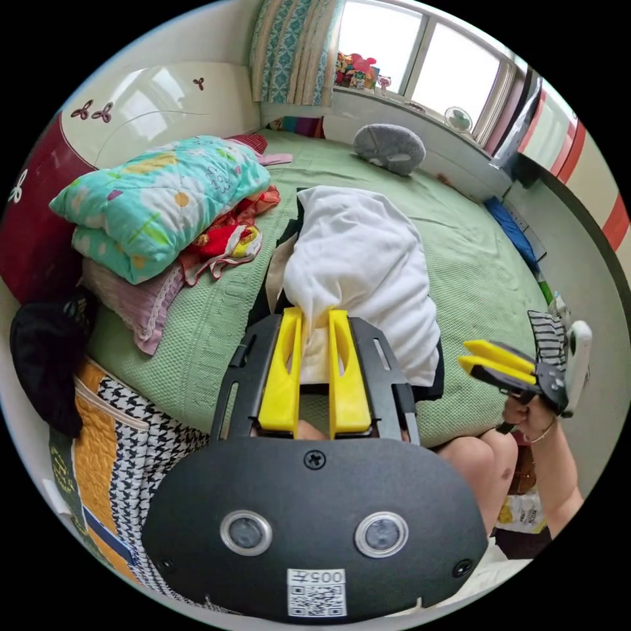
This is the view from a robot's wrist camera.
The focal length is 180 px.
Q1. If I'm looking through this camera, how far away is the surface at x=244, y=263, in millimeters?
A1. 346 millimeters

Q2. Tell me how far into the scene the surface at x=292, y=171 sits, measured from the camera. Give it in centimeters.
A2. 57.4 centimeters

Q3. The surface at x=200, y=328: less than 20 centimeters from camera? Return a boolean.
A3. False

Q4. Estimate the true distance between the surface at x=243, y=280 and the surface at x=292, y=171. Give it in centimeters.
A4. 56.2 centimeters

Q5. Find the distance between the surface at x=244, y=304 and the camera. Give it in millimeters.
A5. 314 millimeters

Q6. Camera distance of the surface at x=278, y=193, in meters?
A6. 0.479 meters

